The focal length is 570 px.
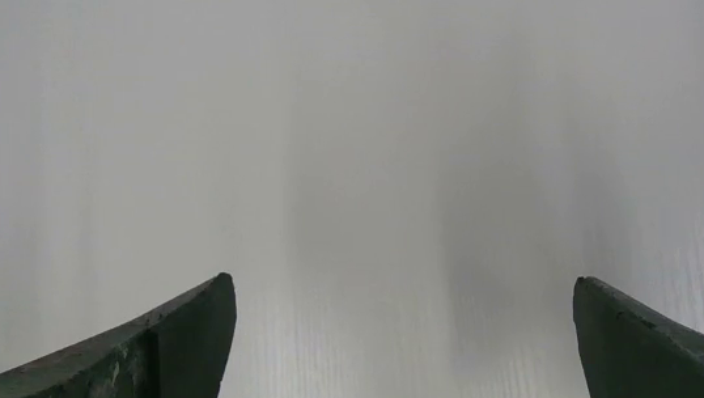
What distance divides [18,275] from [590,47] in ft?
1.202

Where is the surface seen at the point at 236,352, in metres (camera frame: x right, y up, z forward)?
(-0.060, -0.081, 0.305)

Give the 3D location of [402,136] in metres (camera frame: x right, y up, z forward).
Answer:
(0.026, 0.031, 0.279)

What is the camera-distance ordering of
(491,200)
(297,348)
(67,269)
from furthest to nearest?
(67,269), (297,348), (491,200)

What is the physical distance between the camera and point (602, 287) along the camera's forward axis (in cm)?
12.5

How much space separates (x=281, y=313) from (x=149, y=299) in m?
0.088

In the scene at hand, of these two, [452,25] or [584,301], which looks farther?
[452,25]

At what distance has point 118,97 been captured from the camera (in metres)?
0.367

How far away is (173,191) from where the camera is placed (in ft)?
1.107

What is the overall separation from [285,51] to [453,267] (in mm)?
151

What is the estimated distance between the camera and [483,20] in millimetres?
269

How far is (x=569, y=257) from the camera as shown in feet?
0.775

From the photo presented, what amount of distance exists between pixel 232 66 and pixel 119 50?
0.089 metres

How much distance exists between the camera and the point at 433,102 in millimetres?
274

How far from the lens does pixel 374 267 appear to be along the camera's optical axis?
0.906 ft

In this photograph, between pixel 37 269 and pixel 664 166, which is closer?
pixel 664 166

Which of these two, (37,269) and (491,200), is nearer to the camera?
(491,200)

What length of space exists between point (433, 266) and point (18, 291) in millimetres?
277

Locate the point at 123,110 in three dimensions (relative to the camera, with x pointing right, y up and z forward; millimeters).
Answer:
(-138, 54, 363)

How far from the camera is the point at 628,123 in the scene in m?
0.233

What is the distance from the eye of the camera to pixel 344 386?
0.902ft

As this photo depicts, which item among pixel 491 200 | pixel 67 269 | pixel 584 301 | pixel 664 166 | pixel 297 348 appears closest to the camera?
pixel 584 301

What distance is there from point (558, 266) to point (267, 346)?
0.152 metres
